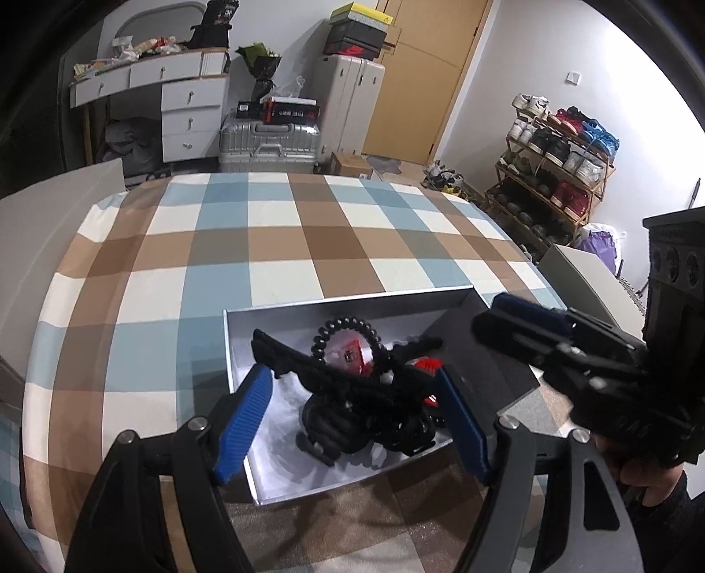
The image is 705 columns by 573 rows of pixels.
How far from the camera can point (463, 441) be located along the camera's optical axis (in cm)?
7.6

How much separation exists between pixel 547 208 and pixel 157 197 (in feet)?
5.801

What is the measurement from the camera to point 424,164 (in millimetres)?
2205

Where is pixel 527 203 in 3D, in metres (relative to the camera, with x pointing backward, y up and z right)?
(-1.318, 0.590, 1.058)

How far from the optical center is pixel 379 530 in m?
0.122

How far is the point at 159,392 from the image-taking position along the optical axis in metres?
0.144

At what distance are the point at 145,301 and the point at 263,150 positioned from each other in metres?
1.147

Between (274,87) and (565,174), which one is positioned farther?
(274,87)

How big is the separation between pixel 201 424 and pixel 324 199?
13.95 inches

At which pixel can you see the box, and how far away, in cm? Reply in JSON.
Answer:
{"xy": [239, 353], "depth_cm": 15.9}

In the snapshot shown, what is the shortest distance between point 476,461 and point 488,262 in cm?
36.6

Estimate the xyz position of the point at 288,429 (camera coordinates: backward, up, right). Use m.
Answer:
(-0.156, -0.082, -0.041)

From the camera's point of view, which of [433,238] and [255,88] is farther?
[255,88]

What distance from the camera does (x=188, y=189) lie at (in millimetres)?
316

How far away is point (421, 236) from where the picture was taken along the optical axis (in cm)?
36.6

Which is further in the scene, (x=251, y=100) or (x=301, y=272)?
(x=251, y=100)

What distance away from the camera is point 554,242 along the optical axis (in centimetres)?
114.0

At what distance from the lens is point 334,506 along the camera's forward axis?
129mm

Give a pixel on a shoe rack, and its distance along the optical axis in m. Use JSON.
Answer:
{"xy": [551, 172], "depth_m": 1.130}
